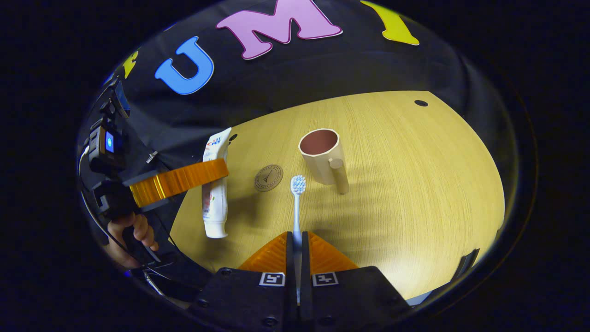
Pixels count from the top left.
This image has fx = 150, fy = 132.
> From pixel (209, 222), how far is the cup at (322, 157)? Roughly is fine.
20 cm
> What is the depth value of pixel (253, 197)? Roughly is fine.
36 cm
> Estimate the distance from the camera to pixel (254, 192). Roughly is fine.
38 cm
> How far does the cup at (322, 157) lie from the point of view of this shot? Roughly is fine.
23 cm
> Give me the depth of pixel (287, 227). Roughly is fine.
27 cm
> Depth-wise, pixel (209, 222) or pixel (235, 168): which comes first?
pixel (209, 222)
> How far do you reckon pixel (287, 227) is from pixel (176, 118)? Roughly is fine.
90 cm
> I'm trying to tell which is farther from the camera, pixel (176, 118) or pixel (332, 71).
pixel (176, 118)
